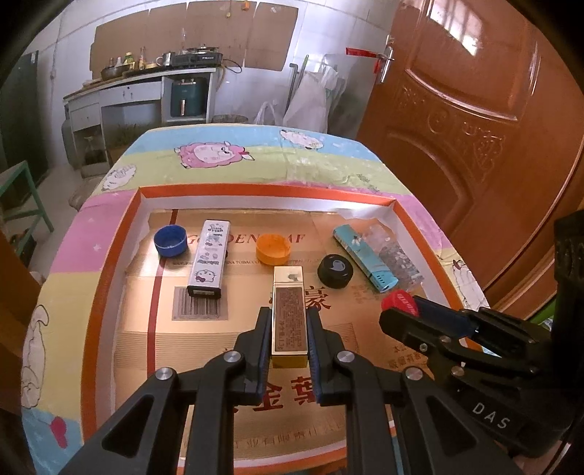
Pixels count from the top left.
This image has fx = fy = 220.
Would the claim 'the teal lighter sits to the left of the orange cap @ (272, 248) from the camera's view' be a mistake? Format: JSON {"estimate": "yes"}
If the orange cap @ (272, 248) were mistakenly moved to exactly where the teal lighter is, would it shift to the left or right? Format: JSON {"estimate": "right"}
